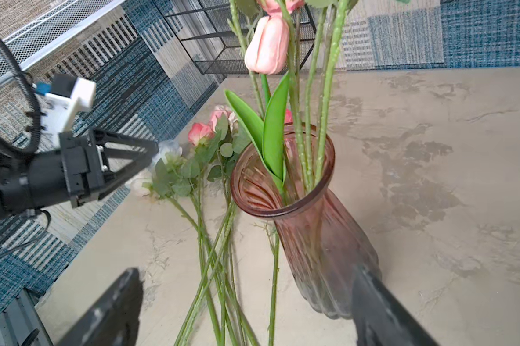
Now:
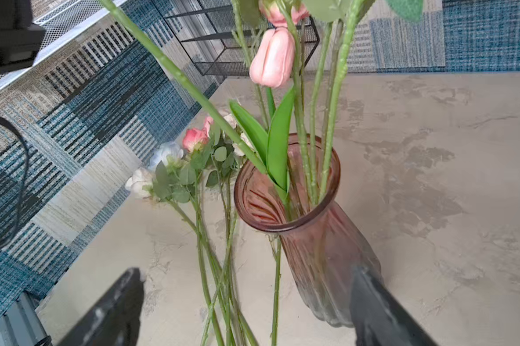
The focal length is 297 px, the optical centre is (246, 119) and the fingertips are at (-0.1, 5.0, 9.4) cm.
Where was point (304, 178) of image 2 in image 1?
[300, 168]
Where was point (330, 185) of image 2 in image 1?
[325, 171]
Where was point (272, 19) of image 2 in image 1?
[267, 8]
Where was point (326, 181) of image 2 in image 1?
[321, 168]
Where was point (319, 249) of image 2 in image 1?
[315, 238]
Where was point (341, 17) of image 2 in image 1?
[333, 3]
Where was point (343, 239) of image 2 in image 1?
[340, 229]
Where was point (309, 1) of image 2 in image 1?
out of view
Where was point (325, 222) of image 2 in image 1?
[320, 209]
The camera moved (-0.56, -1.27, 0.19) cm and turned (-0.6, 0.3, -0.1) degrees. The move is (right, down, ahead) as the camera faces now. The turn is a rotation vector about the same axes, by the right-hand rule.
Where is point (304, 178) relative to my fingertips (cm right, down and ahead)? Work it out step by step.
Match in image 1: (300, 168)
Lens distortion: small
Corrected for the turn = (300, 168) rotated by (0.6, -0.3, 0.1) degrees = (298, 165)
Parallax in y = 165 − 178 = -13 px
Pixels from centre = 165 − 119 = 46 px
Depth = (focal length × move down − pixels from centre × move ahead) / parallax = (297 × (-1.27) − 46 × 0.19) / (-13) = (-377.19 − 8.74) / (-13) = -385.93 / (-13) = 29.7 cm
Right of the camera ≈ 5.8 cm
Down from the camera ≈ 5.5 cm
Offset = (right, down, depth) − fingertips = (5.8, 5.5, 29.7) − (-0.1, 5.0, 9.4) = (5.9, 0.5, 20.3) cm
Between the fingers? no
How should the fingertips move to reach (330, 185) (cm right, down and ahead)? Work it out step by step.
Match in image 1: (325, 171)
Lens distortion: small
Corrected for the turn = (325, 171) rotated by (0.6, -0.3, 0.1) degrees = (323, 168)
Parallax in y = 168 − 185 = -17 px
Pixels from centre = 168 − 119 = 49 px
Depth = (focal length × move down − pixels from centre × move ahead) / parallax = (297 × (-1.27) − 49 × 0.19) / (-17) = (-377.19 − 9.31) / (-17) = -386.5 / (-17) = 22.7 cm
Right of the camera ≈ 6.5 cm
Down from the camera ≈ 4.8 cm
Offset = (right, down, depth) − fingertips = (6.5, 4.8, 22.7) − (-0.1, 5.0, 9.4) = (6.6, -0.2, 13.3) cm
Between the fingers? no
